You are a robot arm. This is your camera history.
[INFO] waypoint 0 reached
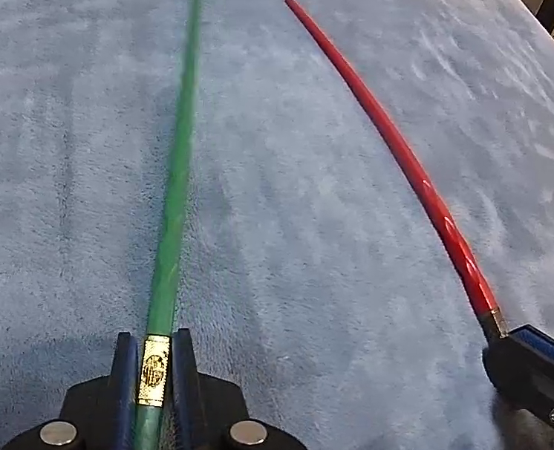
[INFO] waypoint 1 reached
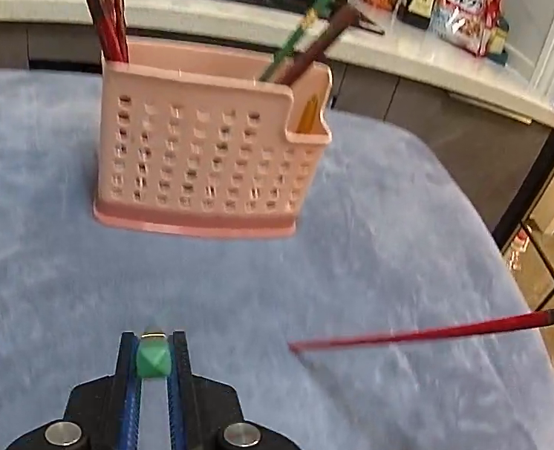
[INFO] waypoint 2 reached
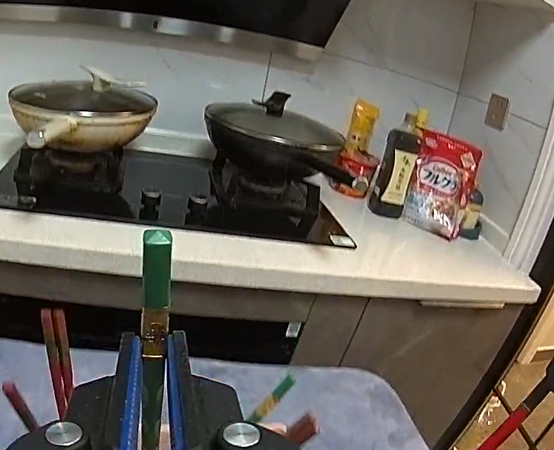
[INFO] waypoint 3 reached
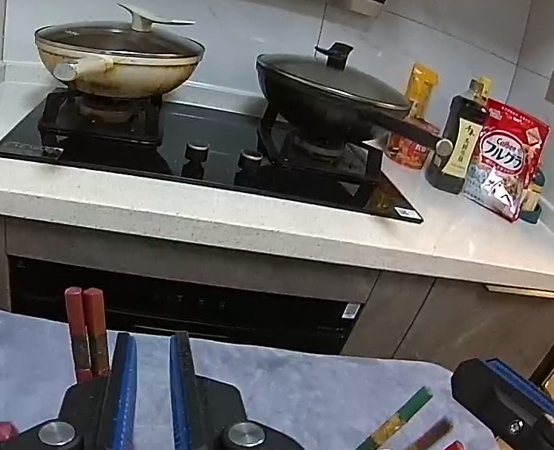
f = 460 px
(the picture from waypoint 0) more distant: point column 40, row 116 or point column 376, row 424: point column 40, row 116
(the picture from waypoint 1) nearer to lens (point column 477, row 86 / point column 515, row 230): point column 477, row 86
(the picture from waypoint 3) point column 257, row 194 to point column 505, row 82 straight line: 1014 mm
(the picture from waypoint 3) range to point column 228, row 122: 1024 mm
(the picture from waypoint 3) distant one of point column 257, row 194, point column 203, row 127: point column 203, row 127
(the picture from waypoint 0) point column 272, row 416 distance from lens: 123 mm
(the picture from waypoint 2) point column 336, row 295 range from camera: 878 mm
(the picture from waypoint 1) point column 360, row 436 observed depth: 300 mm
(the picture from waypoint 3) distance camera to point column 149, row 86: 736 mm
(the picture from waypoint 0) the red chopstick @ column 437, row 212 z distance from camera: 185 mm
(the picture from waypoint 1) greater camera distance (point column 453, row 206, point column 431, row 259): point column 453, row 206
